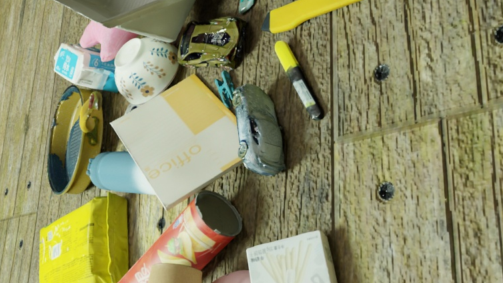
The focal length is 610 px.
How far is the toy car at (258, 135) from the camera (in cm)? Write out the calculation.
Edge pixels: (253, 84), (265, 176)
True span across the view ≈ 10.9 cm
Span in pixels = √((265 − 253)² + (176 − 84)²) = 93 px
Distance = focal length × true span / span in pixels = 610 × 10.9 / 93 = 71.5 cm
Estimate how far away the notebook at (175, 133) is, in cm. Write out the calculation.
Edge pixels: (138, 167), (229, 109)
True span across the view ≈ 14.4 cm
Span in pixels = √((229 − 138)² + (167 − 109)²) = 108 px
Distance = focal length × true span / span in pixels = 610 × 14.4 / 108 = 81.3 cm
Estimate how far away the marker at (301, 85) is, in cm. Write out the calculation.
Edge pixels: (278, 40), (318, 120)
True span across the view ≈ 10.4 cm
Span in pixels = √((318 − 278)² + (120 − 40)²) = 89 px
Distance = focal length × true span / span in pixels = 610 × 10.4 / 89 = 71.3 cm
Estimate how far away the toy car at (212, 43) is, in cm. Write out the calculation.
Edge pixels: (178, 43), (244, 43)
True span across the view ≈ 9.2 cm
Span in pixels = 244 − 178 = 66 px
Distance = focal length × true span / span in pixels = 610 × 9.2 / 66 = 85.0 cm
